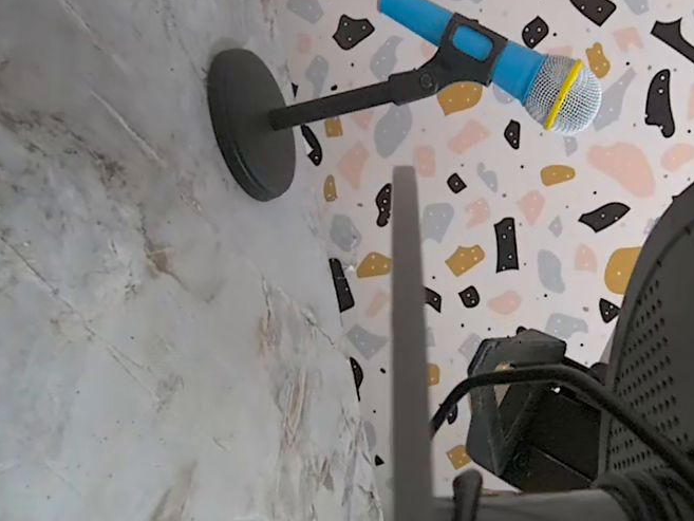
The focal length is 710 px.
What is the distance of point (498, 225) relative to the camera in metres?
0.74

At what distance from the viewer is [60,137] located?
1.329ft

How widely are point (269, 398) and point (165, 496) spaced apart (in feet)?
0.47

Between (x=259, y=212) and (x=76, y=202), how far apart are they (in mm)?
209

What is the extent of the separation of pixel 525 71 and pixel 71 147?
0.30 m

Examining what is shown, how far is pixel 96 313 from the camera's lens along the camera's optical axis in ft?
1.32

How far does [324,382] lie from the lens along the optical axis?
0.66 m

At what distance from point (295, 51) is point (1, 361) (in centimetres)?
51.5

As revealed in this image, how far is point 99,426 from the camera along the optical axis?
38.8cm

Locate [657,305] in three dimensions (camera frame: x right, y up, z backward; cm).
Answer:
(7.6, -1.1, -16.3)

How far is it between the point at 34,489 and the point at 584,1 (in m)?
0.61

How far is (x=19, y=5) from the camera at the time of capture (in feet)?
1.31

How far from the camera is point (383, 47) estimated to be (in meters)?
0.75

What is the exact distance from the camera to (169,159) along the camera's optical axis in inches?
19.47

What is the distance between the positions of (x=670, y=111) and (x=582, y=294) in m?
0.19

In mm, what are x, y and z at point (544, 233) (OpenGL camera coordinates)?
(212, 25, -730)

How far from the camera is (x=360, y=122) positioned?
0.77 m

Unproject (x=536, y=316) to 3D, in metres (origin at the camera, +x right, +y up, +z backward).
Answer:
(0.208, -0.059, -0.743)
